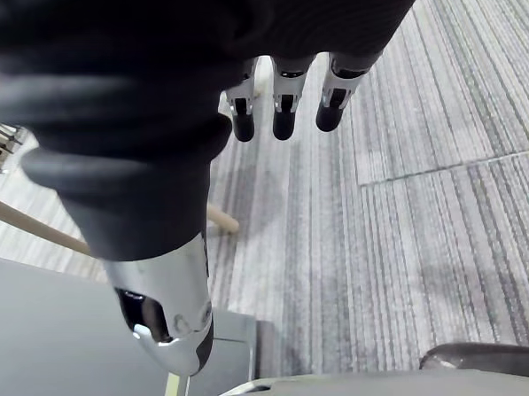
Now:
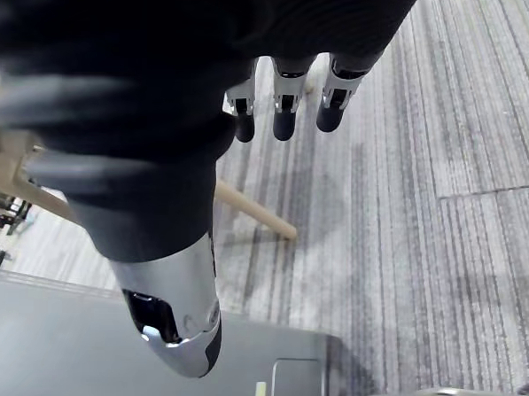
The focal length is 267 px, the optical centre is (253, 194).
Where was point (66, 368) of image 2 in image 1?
out of view
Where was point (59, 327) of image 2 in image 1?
out of view
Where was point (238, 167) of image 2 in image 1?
hidden
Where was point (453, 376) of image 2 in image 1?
[368, 347]
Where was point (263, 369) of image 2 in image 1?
hidden
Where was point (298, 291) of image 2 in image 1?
[237, 282]
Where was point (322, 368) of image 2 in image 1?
[250, 350]
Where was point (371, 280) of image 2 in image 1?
[302, 264]
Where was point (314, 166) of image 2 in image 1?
[258, 163]
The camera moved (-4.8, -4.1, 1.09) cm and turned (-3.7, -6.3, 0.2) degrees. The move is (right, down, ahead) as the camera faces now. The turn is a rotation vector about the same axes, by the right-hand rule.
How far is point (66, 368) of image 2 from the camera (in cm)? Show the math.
Same point in image 1: out of view, so can't triangulate
Depth ≈ 14.8 cm
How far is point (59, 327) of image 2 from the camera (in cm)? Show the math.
Same point in image 1: out of view, so can't triangulate
Depth ≈ 15.1 cm
